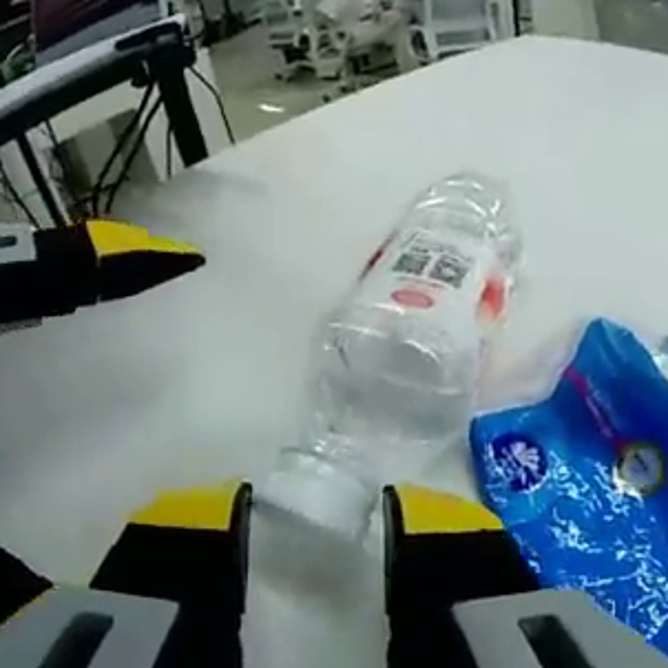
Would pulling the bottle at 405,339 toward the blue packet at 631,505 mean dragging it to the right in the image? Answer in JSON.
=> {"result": "yes"}
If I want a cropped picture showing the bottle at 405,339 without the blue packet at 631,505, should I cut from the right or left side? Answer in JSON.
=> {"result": "right"}
